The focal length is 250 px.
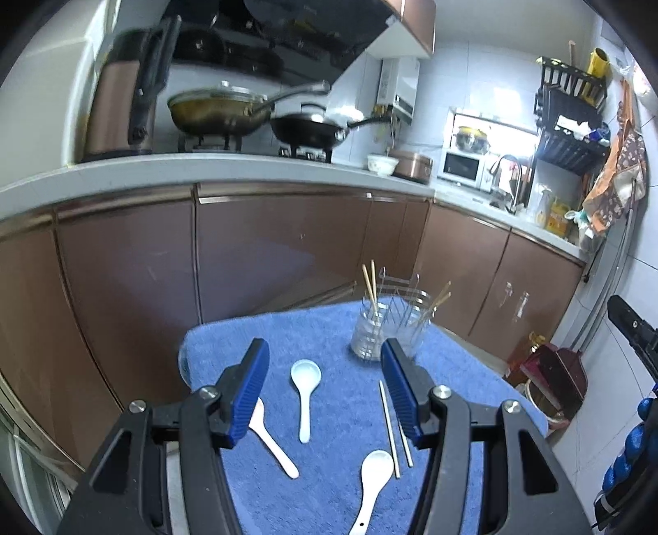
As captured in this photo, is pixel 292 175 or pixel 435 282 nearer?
pixel 292 175

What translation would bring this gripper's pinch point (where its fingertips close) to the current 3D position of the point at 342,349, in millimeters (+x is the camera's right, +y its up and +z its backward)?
(35, -113, -370)

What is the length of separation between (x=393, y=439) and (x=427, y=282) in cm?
113.1

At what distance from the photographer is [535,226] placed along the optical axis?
0.85 metres

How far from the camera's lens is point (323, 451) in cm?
28.7

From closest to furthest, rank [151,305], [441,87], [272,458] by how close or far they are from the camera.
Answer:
1. [272,458]
2. [151,305]
3. [441,87]

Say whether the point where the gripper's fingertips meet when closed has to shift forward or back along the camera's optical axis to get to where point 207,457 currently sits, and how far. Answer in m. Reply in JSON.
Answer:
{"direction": "back", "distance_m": 0.082}

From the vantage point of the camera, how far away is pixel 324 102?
111.9cm

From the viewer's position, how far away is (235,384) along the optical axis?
8.2cm

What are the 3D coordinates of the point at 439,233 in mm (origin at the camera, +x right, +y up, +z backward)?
(593, 229, -1215)

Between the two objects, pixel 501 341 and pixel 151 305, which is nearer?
pixel 151 305

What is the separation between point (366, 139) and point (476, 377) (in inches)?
60.01

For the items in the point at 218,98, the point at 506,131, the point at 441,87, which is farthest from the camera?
the point at 441,87

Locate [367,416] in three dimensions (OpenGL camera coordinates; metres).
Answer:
(0.066, -0.223, -0.354)

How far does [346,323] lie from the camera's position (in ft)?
1.93

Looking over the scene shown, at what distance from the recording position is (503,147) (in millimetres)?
1260

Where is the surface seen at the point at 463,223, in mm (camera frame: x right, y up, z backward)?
(691, 266, -1109)

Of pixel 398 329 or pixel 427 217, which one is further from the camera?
pixel 427 217

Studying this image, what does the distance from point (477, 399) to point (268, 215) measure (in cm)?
57.9

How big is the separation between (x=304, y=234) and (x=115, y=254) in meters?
0.43

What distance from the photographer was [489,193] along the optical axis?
1371 mm

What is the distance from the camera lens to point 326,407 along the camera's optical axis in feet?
1.19

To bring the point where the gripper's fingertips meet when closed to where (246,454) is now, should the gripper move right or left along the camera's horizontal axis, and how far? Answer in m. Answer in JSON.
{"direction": "left", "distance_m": 0.105}

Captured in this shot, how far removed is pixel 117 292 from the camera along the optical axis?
1.044 feet

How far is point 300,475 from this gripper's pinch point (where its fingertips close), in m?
0.25

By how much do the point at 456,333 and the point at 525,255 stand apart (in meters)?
0.58

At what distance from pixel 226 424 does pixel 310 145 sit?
0.94 metres
